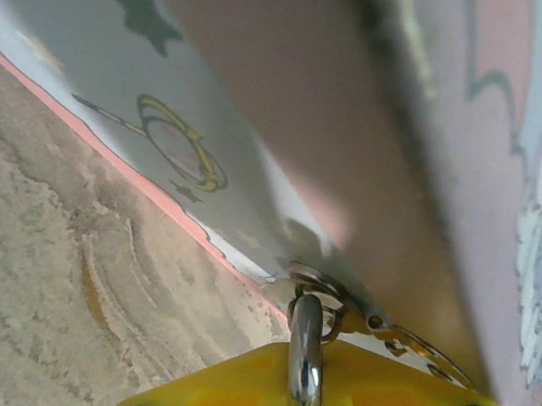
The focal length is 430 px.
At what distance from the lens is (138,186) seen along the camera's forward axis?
0.094m

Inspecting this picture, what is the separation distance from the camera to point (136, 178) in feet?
0.299

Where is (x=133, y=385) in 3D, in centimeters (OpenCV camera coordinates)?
(-3.4, 4.5, 10.6)

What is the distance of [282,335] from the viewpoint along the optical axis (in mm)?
146

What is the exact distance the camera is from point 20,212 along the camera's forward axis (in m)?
0.079

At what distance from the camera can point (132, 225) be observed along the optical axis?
0.313ft

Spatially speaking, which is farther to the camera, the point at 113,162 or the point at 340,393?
the point at 113,162

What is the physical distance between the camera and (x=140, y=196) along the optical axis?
0.095 m

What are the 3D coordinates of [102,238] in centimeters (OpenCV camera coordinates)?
(-3.5, 0.8, 9.1)

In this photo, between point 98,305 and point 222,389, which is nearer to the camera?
point 222,389

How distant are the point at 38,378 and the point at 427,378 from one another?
0.249 ft

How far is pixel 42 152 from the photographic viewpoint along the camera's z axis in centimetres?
7.9

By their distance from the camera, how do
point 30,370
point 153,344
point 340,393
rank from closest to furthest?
point 340,393
point 30,370
point 153,344

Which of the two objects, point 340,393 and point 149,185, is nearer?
point 340,393

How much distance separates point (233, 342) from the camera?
129 mm

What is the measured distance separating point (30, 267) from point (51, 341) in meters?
0.017

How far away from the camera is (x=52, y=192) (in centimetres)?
8.2

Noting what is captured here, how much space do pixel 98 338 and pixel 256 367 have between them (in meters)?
0.041

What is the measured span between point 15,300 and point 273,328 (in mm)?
80

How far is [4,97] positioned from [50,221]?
0.023 m

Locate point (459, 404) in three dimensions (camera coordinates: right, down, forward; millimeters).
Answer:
(28, 30, 61)

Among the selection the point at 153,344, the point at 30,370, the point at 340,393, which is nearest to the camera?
the point at 340,393

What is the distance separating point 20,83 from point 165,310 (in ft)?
0.197
